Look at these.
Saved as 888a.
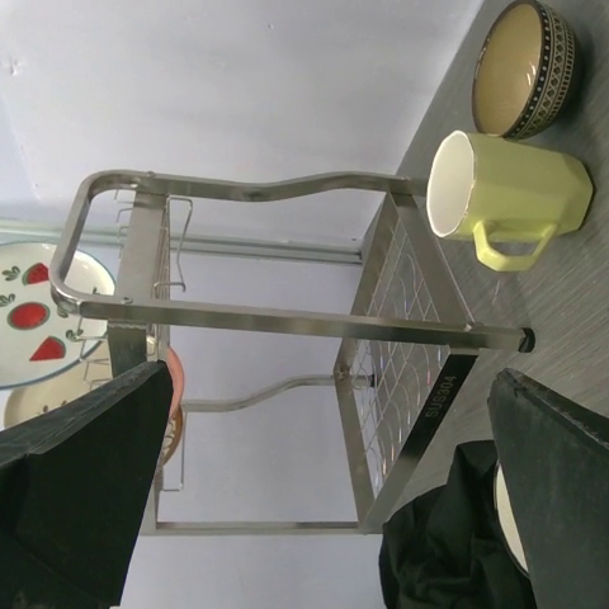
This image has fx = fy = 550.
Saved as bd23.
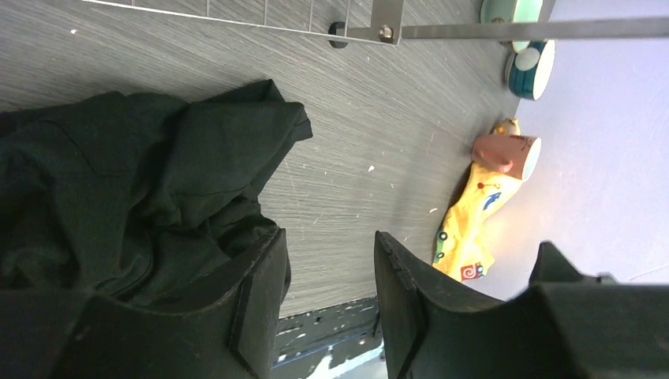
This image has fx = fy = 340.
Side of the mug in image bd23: right.
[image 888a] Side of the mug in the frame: right.
